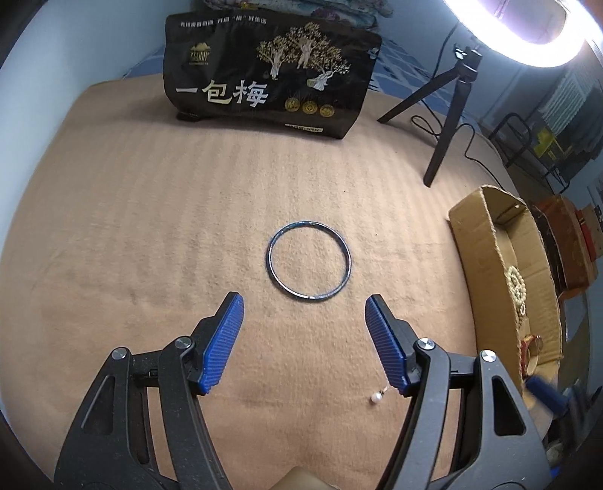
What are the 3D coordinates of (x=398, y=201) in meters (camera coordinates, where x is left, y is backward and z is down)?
(-0.110, -0.248, -0.041)

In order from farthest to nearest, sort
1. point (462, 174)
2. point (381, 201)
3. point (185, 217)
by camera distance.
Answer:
point (462, 174) → point (381, 201) → point (185, 217)

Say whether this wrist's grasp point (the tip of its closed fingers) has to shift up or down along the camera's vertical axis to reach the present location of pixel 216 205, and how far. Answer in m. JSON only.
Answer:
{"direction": "up", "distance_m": 0.064}

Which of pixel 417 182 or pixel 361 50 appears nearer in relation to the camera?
pixel 361 50

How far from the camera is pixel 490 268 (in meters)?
0.17

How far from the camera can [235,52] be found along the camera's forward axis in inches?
7.03

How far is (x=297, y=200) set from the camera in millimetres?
219

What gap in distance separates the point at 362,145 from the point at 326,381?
27.3cm

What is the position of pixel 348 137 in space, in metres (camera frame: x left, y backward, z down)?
(-0.061, -0.284, -0.133)

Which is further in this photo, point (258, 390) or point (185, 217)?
point (185, 217)

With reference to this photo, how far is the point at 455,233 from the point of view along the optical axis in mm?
239

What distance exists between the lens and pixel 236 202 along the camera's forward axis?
0.669ft

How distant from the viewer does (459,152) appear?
0.36 meters

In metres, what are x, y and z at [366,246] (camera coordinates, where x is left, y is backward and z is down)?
(-0.060, -0.211, 0.008)

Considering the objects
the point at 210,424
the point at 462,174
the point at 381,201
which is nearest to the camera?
the point at 210,424

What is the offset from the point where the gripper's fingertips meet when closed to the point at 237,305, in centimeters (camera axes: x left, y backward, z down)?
(3.2, 2.0, -0.1)

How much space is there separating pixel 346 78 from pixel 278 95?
77 millimetres

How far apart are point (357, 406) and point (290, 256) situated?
0.450 ft

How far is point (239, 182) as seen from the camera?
0.21m

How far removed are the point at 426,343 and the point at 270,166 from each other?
213 millimetres

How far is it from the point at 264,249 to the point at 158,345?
4.63 inches

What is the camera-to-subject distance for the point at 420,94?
0.839 feet

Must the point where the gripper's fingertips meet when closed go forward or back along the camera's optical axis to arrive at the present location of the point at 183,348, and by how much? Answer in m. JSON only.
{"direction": "back", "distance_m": 0.062}

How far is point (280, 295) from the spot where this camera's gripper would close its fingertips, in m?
0.05

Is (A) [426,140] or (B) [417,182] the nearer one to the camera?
(B) [417,182]

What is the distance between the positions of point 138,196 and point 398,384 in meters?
0.25

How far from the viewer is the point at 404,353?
0.07 m
